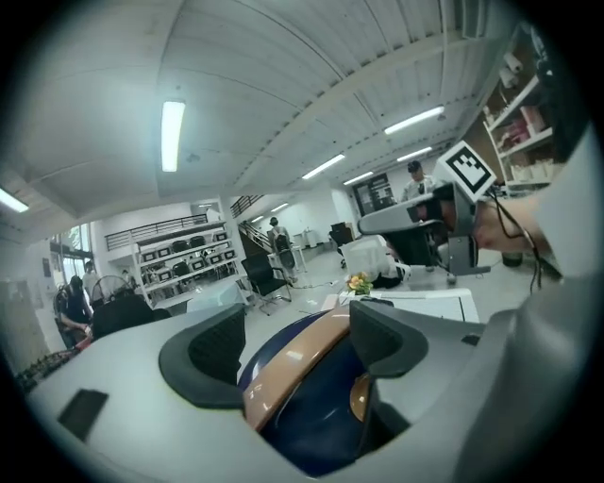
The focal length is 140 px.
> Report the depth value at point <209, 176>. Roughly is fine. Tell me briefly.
In this image, the depth of point <209, 176> is roughly 2.6 m.
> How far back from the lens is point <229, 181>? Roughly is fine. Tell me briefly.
Point <229, 181> lies at roughly 3.2 m from the camera.
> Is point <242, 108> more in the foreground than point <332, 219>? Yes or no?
Yes
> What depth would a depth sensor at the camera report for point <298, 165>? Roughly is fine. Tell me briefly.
The estimated depth of point <298, 165> from the camera is 3.6 m.
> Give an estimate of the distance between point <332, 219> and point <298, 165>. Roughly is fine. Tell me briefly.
Taking depth into account, point <332, 219> and point <298, 165> are 2.3 m apart.
